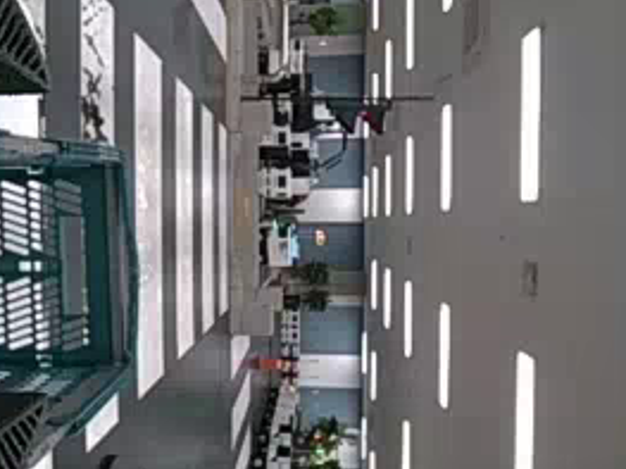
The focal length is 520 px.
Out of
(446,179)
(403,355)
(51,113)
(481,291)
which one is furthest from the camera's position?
(403,355)

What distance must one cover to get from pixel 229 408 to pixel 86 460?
14.317 feet

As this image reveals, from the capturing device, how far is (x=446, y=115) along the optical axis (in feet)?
21.298

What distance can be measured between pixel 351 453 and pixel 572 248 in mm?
11443

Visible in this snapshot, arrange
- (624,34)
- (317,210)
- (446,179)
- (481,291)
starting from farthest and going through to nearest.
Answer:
(317,210), (446,179), (481,291), (624,34)

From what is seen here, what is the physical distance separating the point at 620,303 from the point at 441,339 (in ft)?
12.434

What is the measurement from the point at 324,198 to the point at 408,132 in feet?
17.294

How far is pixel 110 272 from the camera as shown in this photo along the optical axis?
43.3 centimetres

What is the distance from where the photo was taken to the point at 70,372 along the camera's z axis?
0.427 metres

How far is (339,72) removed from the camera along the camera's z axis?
1394.9 cm

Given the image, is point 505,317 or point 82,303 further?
point 505,317

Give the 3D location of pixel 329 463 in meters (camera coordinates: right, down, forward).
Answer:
(0.303, 4.501, 10.176)

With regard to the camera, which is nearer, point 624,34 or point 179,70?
point 624,34

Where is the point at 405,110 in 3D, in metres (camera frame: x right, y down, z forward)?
(1.563, -2.139, 9.249)

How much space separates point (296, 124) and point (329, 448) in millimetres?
6497

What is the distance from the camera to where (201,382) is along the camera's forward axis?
4.814m

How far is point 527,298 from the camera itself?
4.163 meters

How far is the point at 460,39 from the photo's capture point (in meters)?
5.998

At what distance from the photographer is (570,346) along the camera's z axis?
3505 millimetres

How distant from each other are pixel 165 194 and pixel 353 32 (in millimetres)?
11646

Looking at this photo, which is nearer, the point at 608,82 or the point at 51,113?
the point at 51,113

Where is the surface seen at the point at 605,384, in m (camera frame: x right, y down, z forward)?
(1.620, 0.844, 3.103)

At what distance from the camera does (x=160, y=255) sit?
3.521 metres
